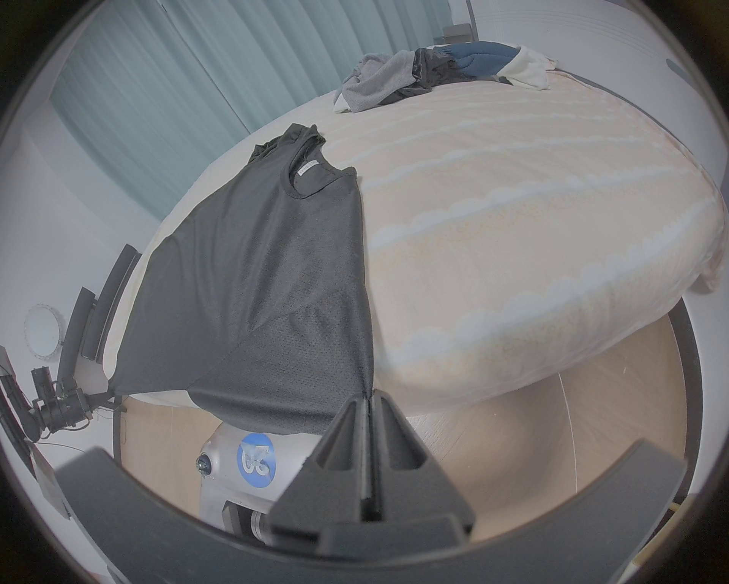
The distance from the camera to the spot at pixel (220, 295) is 7 in.
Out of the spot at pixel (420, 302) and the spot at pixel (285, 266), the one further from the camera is the spot at pixel (285, 266).
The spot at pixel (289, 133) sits 13 in from the camera.
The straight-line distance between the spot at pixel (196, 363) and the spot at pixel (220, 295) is 3 in.
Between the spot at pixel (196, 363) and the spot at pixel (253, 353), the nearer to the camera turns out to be the spot at pixel (253, 353).
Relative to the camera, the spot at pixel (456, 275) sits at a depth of 4 in.
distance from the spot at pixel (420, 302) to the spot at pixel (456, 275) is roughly 1 in
